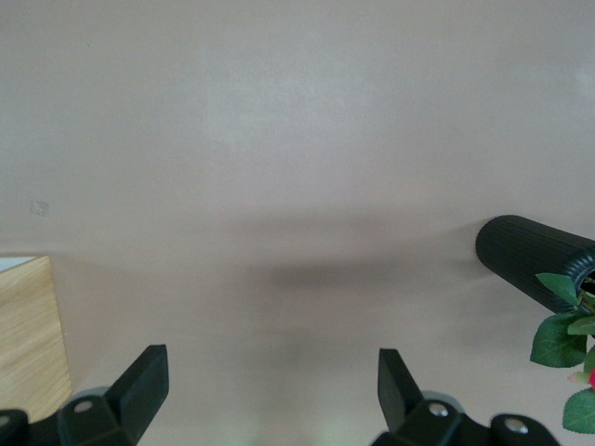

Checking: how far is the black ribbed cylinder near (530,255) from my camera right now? approximately 43.8 centimeters
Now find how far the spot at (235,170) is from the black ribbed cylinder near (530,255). approximately 41.4 centimeters
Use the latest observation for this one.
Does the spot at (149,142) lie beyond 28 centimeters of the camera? yes
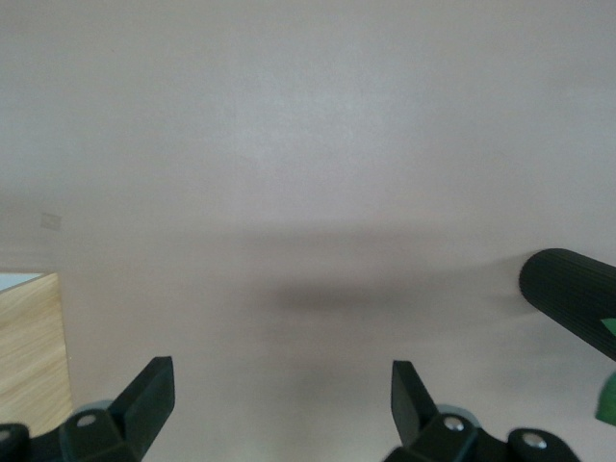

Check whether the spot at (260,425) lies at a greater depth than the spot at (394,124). yes
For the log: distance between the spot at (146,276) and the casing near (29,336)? approximately 16.7 centimeters
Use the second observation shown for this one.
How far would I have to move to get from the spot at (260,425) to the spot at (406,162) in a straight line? approximately 46.3 centimeters
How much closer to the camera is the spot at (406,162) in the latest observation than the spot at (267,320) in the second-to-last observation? 8.2 centimeters
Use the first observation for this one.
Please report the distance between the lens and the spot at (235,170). approximately 54.8 centimeters
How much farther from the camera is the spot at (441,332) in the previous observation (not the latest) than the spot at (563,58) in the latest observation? 10.8 centimeters
